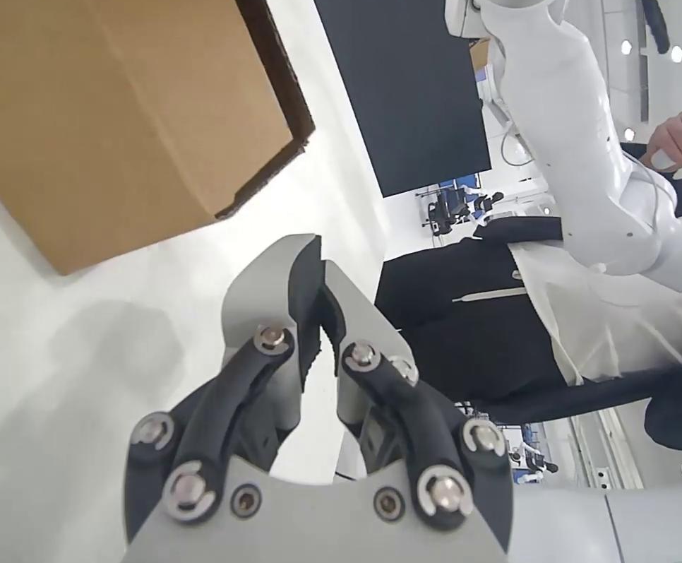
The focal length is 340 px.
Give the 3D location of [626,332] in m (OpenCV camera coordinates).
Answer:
(0.491, 0.088, 0.592)

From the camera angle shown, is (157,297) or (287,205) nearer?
(157,297)

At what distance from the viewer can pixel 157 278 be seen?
15.7 cm

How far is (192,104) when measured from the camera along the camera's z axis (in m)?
0.082

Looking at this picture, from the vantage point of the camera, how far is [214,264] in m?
0.196

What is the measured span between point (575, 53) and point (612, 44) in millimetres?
7392

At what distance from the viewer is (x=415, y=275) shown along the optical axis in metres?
0.811

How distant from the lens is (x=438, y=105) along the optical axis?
974mm

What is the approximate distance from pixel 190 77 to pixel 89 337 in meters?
0.105

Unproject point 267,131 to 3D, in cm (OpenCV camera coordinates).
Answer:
(-2.4, -4.8, 10.5)

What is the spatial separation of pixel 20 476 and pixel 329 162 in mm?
375

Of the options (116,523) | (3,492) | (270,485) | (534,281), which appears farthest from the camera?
(534,281)

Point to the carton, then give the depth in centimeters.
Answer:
(88,71), 6.9 centimeters

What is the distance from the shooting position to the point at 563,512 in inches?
11.79

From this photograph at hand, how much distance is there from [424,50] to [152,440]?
109.7 cm

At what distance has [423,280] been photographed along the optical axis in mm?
798

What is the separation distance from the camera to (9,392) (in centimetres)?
9.7

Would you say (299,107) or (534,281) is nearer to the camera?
(299,107)
